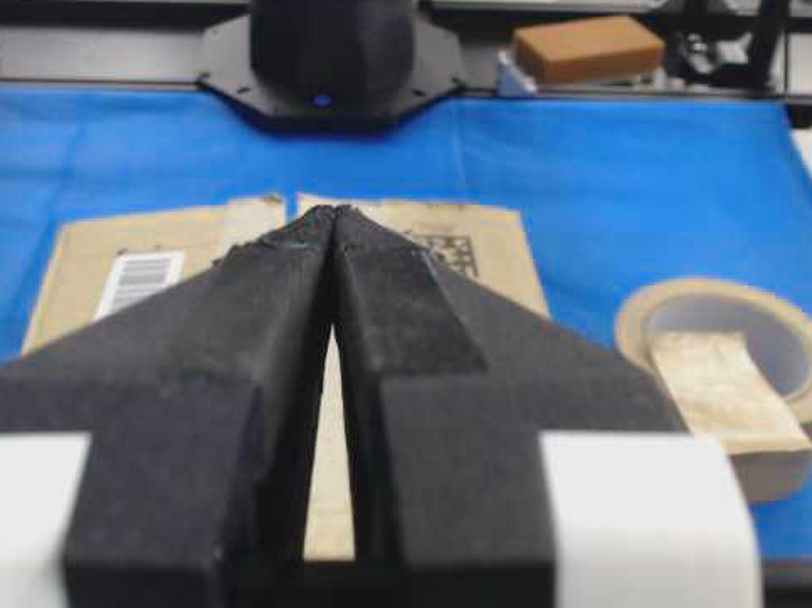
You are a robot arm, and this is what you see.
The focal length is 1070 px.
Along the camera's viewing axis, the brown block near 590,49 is 31.6 in out.
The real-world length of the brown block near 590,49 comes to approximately 4.4 in.
